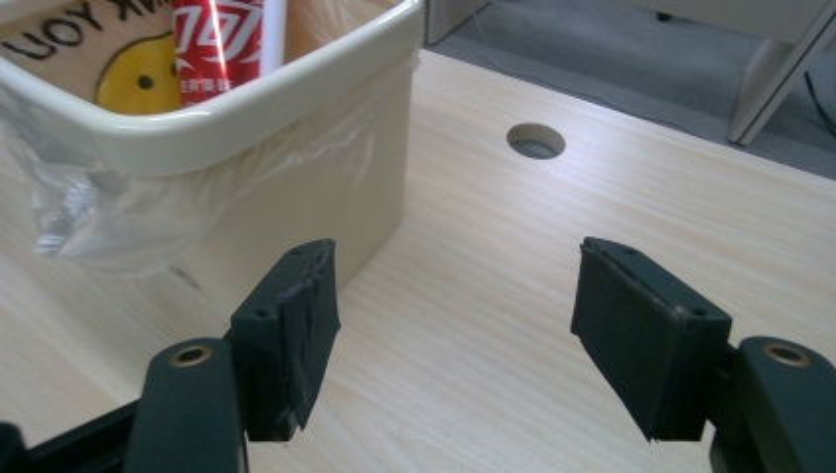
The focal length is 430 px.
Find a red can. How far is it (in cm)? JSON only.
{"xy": [215, 24], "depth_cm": 21.9}
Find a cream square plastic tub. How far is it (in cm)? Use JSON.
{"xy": [324, 200], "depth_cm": 20.2}
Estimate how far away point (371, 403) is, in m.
0.22
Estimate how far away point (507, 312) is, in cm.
25.9
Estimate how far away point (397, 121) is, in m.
0.23
